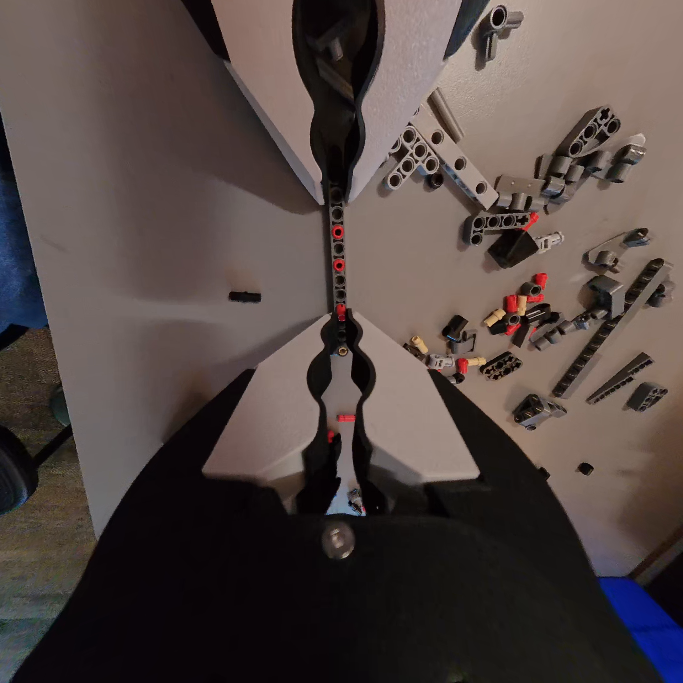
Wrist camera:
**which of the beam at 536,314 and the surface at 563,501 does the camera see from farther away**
The surface at 563,501.

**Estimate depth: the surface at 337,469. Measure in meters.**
0.222 meters.

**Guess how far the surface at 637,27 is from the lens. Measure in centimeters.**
12.5 centimeters.

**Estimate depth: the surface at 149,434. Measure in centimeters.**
18.9 centimeters.

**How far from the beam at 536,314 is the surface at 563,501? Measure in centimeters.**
21.9 centimeters.

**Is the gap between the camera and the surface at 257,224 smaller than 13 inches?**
Yep.

